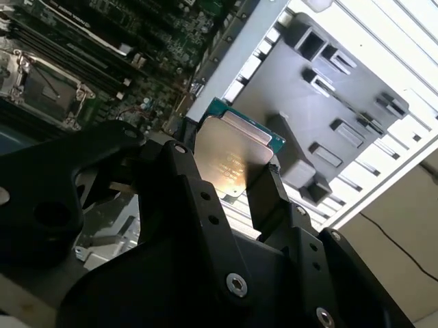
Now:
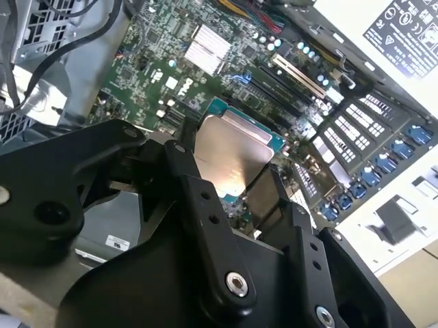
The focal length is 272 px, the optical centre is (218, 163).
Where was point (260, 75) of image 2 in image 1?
out of view
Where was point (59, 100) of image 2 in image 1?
out of view
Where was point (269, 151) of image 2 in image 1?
moved
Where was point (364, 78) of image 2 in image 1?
out of view
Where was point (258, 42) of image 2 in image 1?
out of view
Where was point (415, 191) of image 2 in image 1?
[337, 138]
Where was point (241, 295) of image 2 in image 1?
on the gripper
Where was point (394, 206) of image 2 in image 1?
[289, 140]
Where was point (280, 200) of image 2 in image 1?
on the gripper
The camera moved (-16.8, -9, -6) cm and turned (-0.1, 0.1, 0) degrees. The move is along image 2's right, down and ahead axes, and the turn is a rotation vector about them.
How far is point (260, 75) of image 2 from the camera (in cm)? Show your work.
Match in image 1: out of view, so can't triangulate
Depth by eye ≈ 35.2 cm
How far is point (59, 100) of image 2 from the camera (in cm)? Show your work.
Match in image 1: out of view, so can't triangulate
Depth by eye ≈ 28.5 cm
